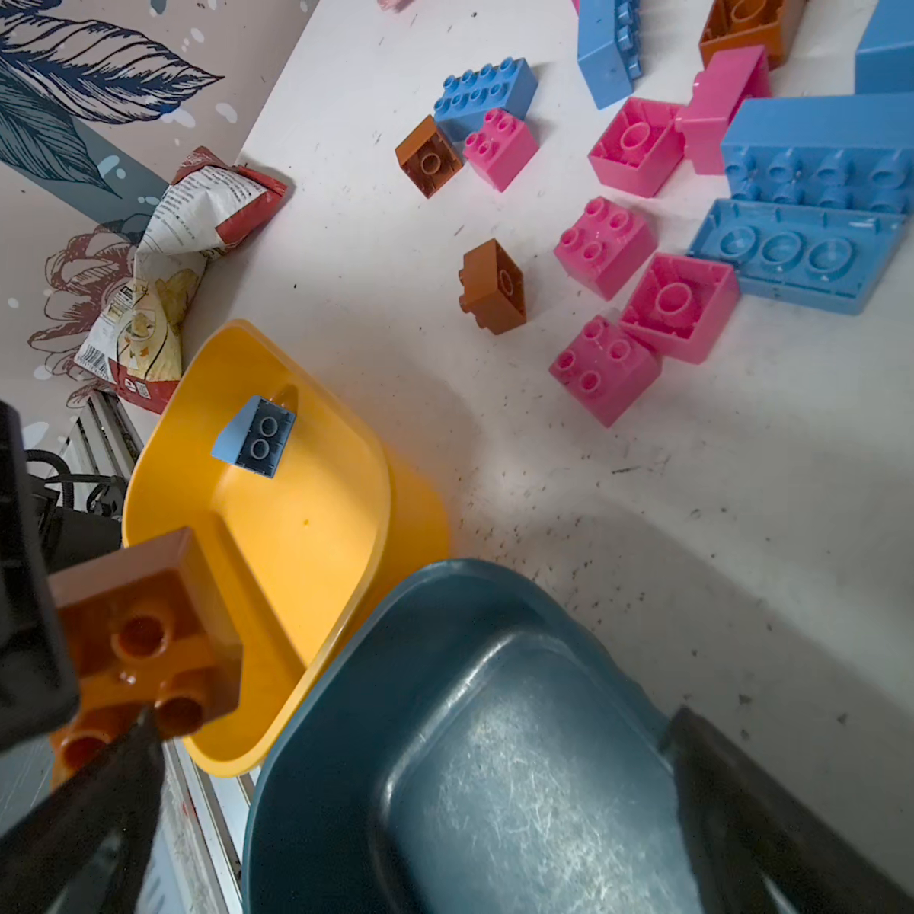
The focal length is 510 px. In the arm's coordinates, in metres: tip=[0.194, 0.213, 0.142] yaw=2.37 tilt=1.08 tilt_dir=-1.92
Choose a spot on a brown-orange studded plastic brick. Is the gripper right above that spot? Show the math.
Brown-orange studded plastic brick: at (146, 625)
Spot straight below the gripper: (633, 731)
Gap right in the image ≈ -0.035 m
Gap up in the image ≈ 0.019 m
Image right, in the arm's axes = (cos(yaw), sin(yaw)) = (cos(2.37), sin(2.37)) = (-0.717, 0.697)
Image up, in the arm's axes = (-sin(yaw), cos(yaw)) = (-0.697, -0.717)
Move = gap right × image right + gap up × image up = -0.035 × (-0.717, 0.697) + 0.019 × (-0.697, -0.717) = (0.012, -0.038) m
New position = tip + move = (0.194, 0.213) + (0.012, -0.038) = (0.206, 0.175) m
Length of the move = √(0.012² + (-0.038)²) = 0.040 m
Lined up (within 0.02 m)? 0.040 ≥ 0.02, so no
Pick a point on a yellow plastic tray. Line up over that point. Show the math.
Yellow plastic tray: at (316, 522)
Spot straight below the gripper: (633, 731)
Gap right in the image ≈ -0.175 m
Gap up in the image ≈ 0.111 m
Image right, in the arm's axes = (cos(yaw), sin(yaw)) = (cos(2.37), sin(2.37)) = (-0.717, 0.697)
Image up, in the arm's axes = (-sin(yaw), cos(yaw)) = (-0.697, -0.717)
Move = gap right × image right + gap up × image up = -0.175 × (-0.717, 0.697) + 0.111 × (-0.697, -0.717) = (0.048, -0.202) m
New position = tip + move = (0.194, 0.213) + (0.048, -0.202) = (0.242, 0.011) m
Length of the move = √(0.048² + (-0.202)²) = 0.208 m
Lined up to begin with (within 0.02 m)? 0.208 ≥ 0.02, so no
